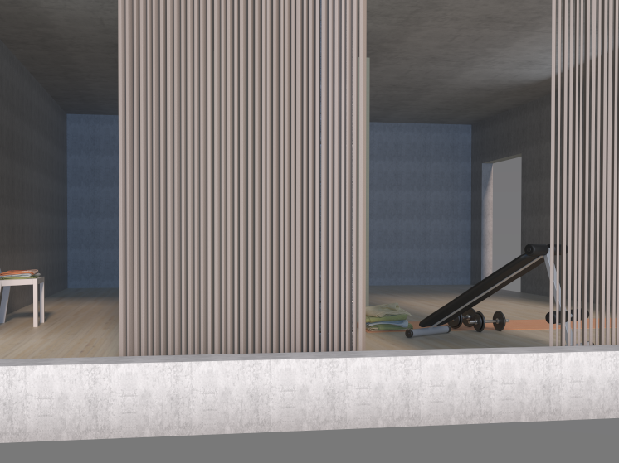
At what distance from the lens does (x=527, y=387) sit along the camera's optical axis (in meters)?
3.33

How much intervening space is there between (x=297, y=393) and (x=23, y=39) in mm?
5659

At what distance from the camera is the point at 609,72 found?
364cm

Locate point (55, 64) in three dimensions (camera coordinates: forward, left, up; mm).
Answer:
(8353, 2884, 1899)

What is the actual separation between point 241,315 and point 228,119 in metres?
0.88

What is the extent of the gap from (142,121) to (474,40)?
16.4ft

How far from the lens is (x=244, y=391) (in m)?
3.10

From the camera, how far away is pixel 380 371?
3206mm

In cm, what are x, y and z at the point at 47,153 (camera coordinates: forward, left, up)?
(991, 354, 105)

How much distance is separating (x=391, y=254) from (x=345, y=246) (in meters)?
9.20

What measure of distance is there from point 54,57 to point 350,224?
19.0 ft

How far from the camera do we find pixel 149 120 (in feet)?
10.6

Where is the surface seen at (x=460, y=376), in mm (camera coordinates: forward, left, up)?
(3269, -674, -647)

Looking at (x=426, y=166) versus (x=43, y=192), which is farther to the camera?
(x=426, y=166)

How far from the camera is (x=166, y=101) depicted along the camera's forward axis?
330cm

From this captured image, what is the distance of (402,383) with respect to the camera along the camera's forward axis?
322 cm

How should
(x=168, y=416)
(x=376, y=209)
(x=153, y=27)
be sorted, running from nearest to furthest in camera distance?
(x=168, y=416) < (x=153, y=27) < (x=376, y=209)

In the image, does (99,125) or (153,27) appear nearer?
(153,27)

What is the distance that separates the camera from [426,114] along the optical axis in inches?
464

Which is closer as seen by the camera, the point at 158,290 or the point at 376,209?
the point at 158,290

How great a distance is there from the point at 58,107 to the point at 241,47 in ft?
27.3

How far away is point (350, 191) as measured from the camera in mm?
3433

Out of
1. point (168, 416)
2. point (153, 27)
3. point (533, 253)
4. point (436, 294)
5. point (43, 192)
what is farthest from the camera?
point (436, 294)
